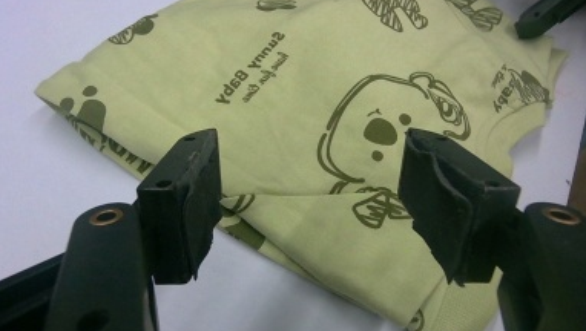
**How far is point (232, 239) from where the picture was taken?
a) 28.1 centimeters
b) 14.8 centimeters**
b) 14.8 centimeters

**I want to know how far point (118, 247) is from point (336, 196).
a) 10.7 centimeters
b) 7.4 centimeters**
a) 10.7 centimeters

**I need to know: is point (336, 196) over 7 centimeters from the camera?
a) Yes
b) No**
a) Yes

